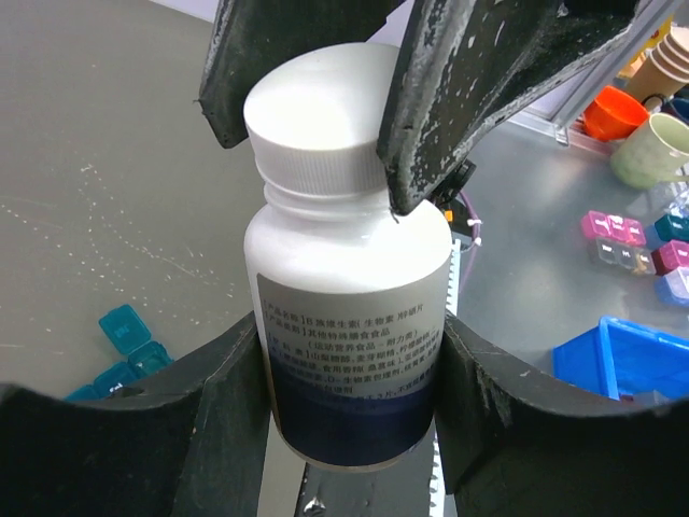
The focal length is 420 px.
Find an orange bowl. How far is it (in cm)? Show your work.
Location: (616, 113)
Endpoints: (595, 138), (630, 97)
Size in the image = √((630 − 595)² + (138 − 97)²) = 54 px
Physical size ≈ 9.5 cm
Distance = focal length × physical size ÷ size in the image = 420 × 9.5 ÷ 54 = 73.9 cm
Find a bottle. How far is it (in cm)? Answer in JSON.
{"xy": [348, 277], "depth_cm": 8.5}
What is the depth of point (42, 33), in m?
0.54
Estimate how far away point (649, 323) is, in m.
0.55
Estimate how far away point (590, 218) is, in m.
0.59
